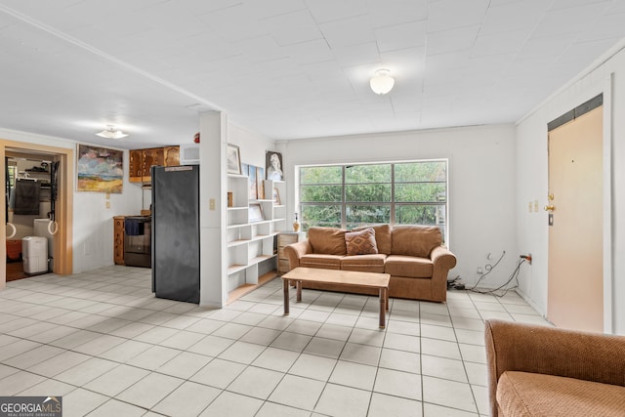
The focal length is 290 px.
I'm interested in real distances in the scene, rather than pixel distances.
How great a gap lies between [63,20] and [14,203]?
6710mm

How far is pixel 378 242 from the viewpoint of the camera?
4629mm

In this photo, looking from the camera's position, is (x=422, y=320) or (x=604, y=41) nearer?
(x=604, y=41)

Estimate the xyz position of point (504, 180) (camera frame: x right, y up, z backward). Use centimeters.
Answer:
(293, 43, -439)

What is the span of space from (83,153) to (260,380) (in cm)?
561

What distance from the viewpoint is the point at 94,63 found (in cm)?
235

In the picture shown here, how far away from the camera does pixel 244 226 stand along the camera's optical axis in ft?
13.9

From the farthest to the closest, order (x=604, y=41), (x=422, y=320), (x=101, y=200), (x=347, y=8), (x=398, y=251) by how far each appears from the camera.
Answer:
1. (x=101, y=200)
2. (x=398, y=251)
3. (x=422, y=320)
4. (x=604, y=41)
5. (x=347, y=8)

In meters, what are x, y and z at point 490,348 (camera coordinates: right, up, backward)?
(0.93, -0.73, -1.49)

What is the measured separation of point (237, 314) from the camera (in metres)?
3.38

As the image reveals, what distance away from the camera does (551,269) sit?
3174mm

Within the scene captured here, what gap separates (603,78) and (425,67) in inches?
56.4

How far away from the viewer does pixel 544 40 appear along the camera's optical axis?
210 centimetres

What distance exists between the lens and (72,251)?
5289 millimetres

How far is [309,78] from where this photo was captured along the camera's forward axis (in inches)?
108

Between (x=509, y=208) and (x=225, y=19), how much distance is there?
4.52 m

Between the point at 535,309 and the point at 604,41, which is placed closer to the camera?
the point at 604,41

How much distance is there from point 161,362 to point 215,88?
259cm

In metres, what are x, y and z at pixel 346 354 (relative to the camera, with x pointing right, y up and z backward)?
(0.29, -1.27, -2.48)

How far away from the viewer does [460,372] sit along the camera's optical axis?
87.7 inches

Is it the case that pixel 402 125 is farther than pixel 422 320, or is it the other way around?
pixel 402 125

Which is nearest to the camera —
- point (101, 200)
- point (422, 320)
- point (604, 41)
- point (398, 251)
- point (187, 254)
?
point (604, 41)

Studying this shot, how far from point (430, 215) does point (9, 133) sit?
270 inches
